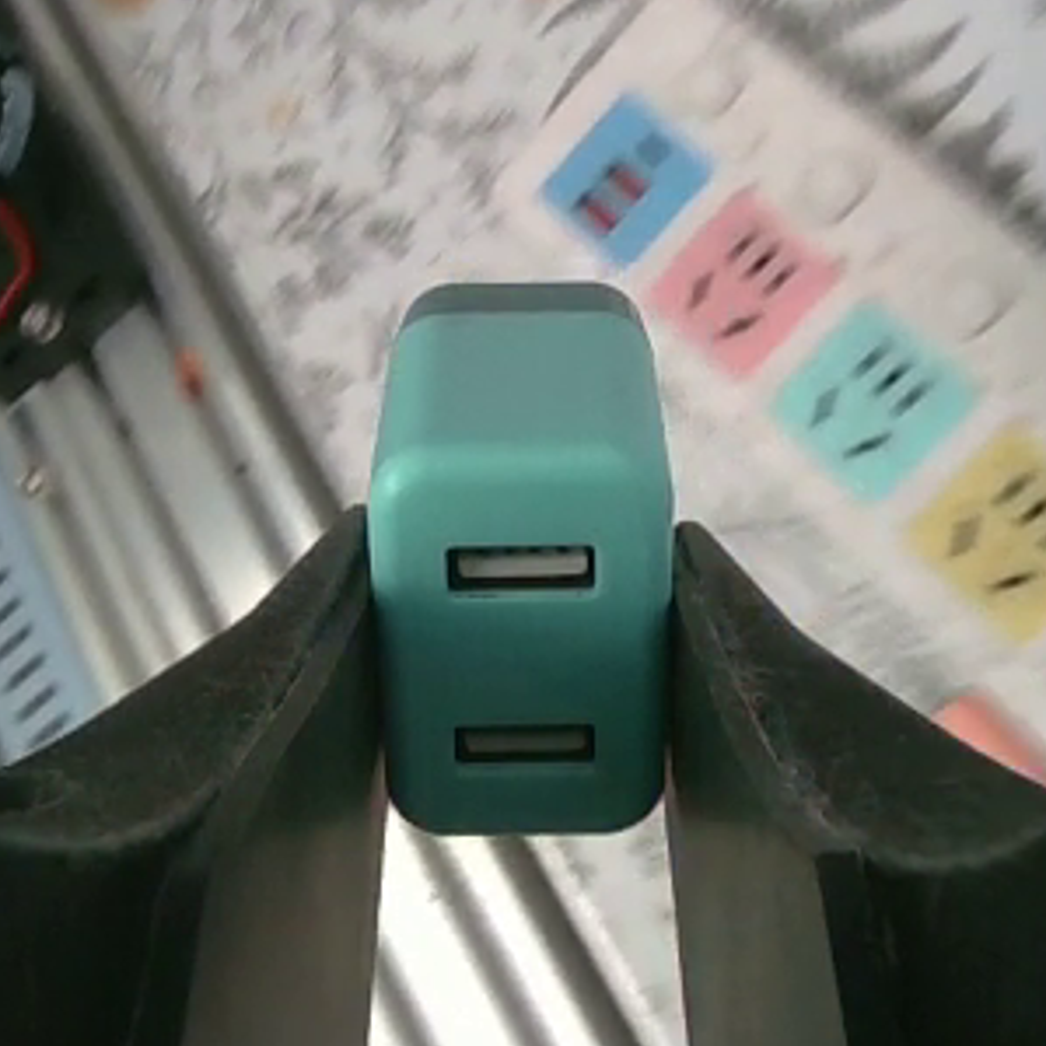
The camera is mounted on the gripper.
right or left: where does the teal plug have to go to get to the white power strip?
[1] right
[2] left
1
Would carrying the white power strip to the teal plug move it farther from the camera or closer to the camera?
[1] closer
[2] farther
1
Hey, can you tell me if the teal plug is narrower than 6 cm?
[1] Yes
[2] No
1
